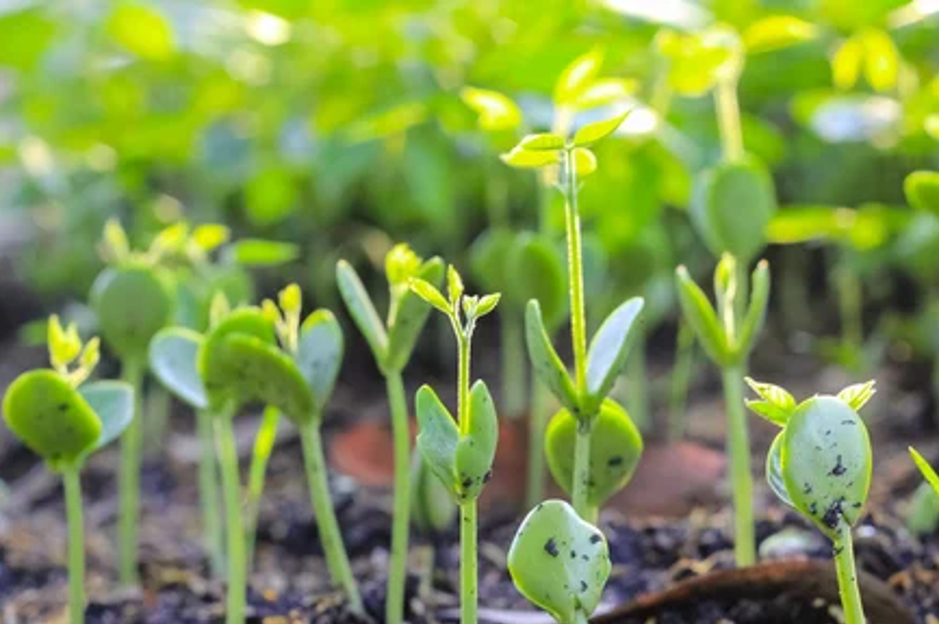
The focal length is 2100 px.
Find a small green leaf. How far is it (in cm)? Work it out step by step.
Position in the image: (560, 562)
Endpoints: (538, 505), (588, 616)
Apparent span = √((588 − 538)² + (616 − 505)²) = 122 px
True span ≈ 2.4 cm
Depth = focal length × true span / apparent span = 2100 × 2.4 / 122 = 41.3 cm
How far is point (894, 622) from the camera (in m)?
0.50
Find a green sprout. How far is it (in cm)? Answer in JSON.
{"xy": [462, 477], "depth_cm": 41.8}
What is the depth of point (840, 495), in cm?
40.9
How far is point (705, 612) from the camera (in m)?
0.52
